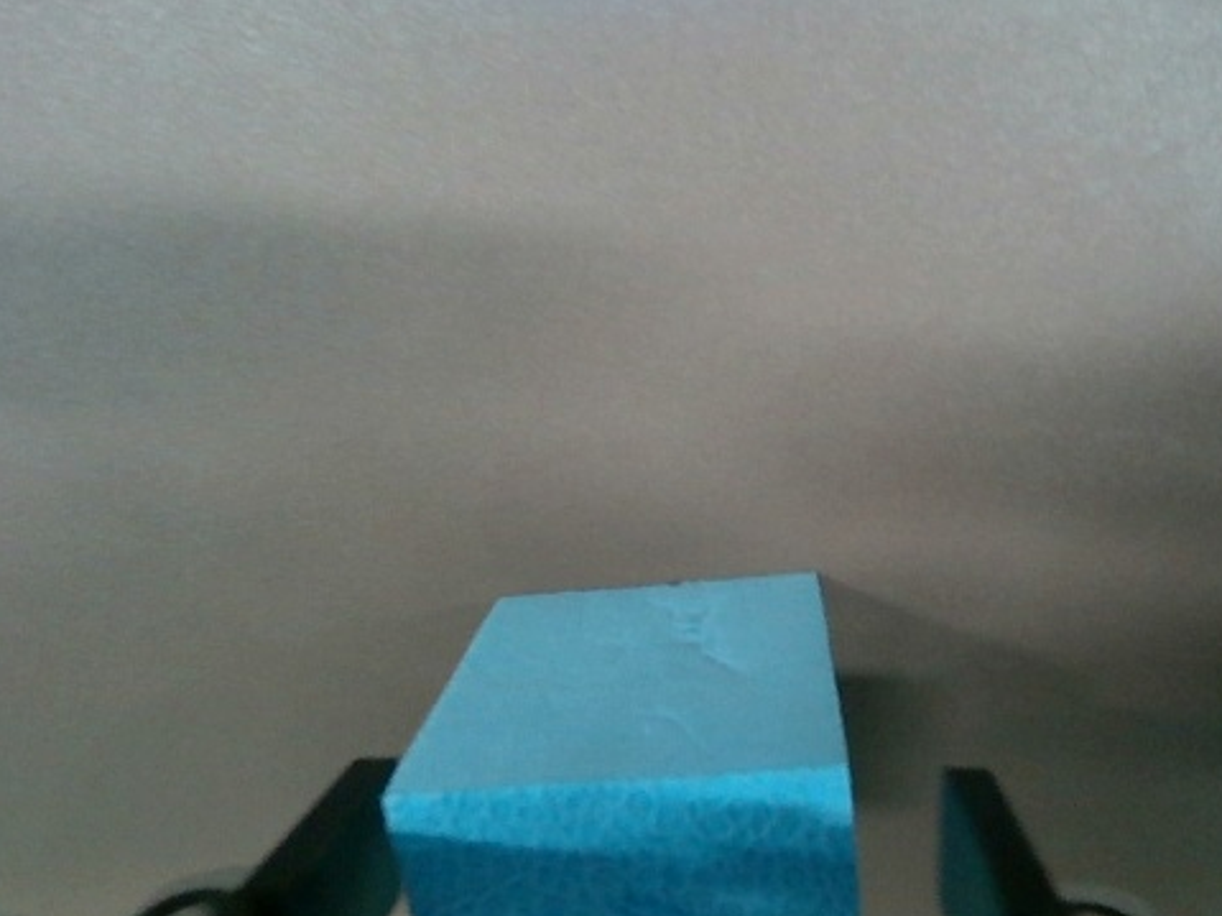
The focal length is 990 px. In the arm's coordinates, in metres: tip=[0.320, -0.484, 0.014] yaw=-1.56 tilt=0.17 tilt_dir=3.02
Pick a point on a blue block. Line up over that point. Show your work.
Blue block: pixel (639, 850)
Where the gripper would land: (673, 823)
Gap right in the picture: about 0.000 m
Gap up in the picture: about 0.027 m (as if seen from straight overhead; perspective puts the point's pixel below the landing spot)
Picture right, in the arm's axes = (cos(yaw), sin(yaw)) = (cos(-1.56), sin(-1.56)) = (0.011, -1.000)
Picture up, in the arm's axes = (-sin(yaw), cos(yaw)) = (1.000, 0.011)
Move = gap right * picture right + gap up * picture up = 0.000 * (0.011, -1.000) + 0.027 * (1.000, 0.011) = (0.027, 0.000) m
Target = tip + move = (0.320, -0.484) + (0.027, 0.000) = (0.347, -0.484) m
Length of the move = sqrt(0.027^2 + 0.000^2) = 0.027 m
Already lined up (within 0.02 m)? 0.027 >= 0.02, so no
